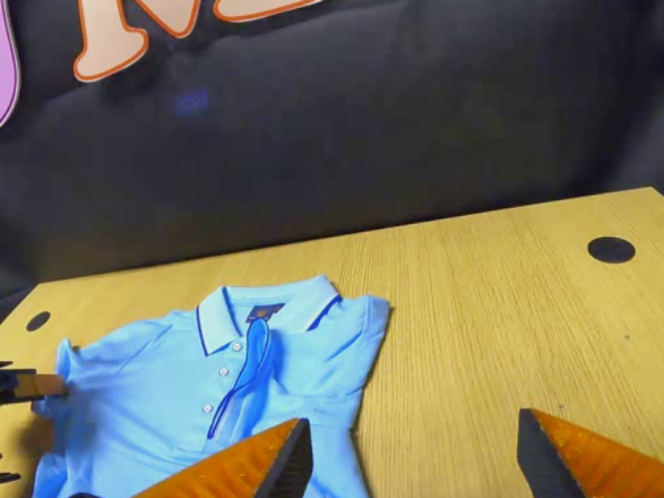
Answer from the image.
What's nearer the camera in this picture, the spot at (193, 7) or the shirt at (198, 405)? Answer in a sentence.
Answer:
Out of the spot at (193, 7) and the shirt at (198, 405), closest to the camera is the shirt at (198, 405).
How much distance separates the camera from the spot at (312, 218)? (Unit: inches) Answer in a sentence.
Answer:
Looking through the camera, the spot at (312, 218) is about 22.0 inches away.
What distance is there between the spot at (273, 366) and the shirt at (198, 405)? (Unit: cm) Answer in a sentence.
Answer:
The segment joining the spot at (273, 366) and the shirt at (198, 405) has a length of 8.2 centimetres.
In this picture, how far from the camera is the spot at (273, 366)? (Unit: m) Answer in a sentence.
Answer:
The camera sees the spot at (273, 366) at a depth of 0.367 metres.
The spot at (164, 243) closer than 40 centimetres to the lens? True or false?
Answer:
False.
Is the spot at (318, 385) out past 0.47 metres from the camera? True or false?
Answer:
False.
